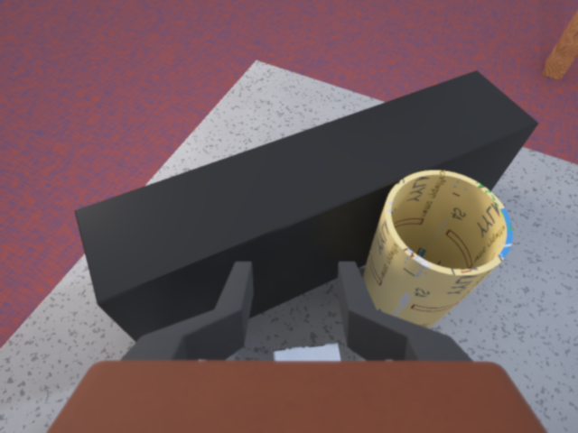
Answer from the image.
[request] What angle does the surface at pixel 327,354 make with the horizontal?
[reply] about 0 degrees
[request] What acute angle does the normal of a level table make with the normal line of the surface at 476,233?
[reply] about 89 degrees
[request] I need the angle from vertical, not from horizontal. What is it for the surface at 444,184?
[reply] about 0 degrees
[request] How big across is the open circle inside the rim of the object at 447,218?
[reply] about 0.05 m
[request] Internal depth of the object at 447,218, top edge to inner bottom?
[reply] about 0.08 m
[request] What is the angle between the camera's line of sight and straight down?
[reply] about 34 degrees
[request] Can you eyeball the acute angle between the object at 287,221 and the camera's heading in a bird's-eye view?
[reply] about 63 degrees
